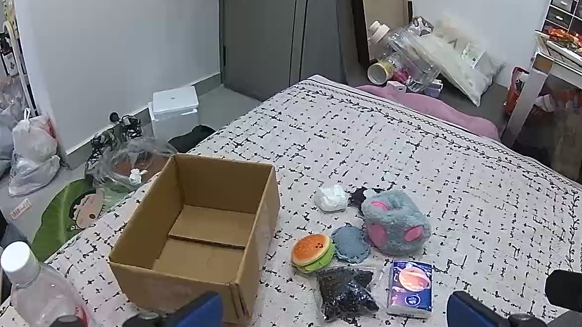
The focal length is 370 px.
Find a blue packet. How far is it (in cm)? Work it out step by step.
Pixel: (410, 280)
Endpoints: (389, 287), (431, 291)
Span in the image = sqrt((431 - 389)**2 + (291 - 287)**2) = 42 px
Actual span ~ 5.1 cm
Distance from the camera = focal length * actual span / span in the image = 370 * 5.1 / 42 = 44.9 cm
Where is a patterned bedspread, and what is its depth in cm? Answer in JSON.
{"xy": [509, 222], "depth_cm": 55.9}
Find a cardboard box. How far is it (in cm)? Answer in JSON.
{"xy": [201, 231], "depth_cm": 49.6}
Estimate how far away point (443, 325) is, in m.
0.41
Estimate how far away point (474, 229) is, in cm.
53.7
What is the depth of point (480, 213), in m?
0.57
